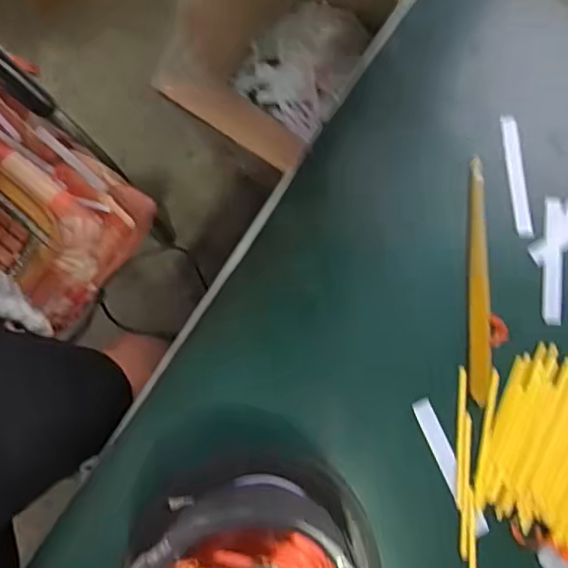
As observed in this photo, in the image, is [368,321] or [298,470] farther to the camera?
[368,321]

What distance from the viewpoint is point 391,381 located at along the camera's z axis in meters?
0.479

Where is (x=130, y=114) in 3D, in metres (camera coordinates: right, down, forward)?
(-0.323, -0.356, 1.187)

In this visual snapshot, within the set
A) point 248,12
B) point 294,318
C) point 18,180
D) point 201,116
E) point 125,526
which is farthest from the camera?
point 248,12

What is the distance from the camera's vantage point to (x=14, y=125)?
73.6cm

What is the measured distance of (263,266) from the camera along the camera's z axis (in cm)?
48.8

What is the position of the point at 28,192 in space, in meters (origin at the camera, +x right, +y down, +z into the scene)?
(-0.311, -0.111, 0.685)

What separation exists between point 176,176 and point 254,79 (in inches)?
11.08

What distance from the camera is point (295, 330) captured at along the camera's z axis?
19.08 inches

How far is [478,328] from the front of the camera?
481mm

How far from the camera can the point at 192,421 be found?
451mm

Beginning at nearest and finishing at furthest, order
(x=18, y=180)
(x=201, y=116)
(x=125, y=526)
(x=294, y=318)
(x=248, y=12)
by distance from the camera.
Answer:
(x=125, y=526) < (x=294, y=318) < (x=18, y=180) < (x=201, y=116) < (x=248, y=12)

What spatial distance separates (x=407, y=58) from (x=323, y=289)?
0.233 meters

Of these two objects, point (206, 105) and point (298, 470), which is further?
point (206, 105)

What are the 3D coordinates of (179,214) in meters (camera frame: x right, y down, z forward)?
(-0.234, -0.156, 1.266)

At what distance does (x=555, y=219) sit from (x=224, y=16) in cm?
74.5

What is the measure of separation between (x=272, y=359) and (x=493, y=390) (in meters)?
0.187

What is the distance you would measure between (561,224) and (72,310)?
580mm

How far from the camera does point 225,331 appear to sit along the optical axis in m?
0.479

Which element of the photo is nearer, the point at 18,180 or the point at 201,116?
the point at 18,180

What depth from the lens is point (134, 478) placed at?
0.438m

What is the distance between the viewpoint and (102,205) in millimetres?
699

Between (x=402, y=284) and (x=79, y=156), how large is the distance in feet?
1.500
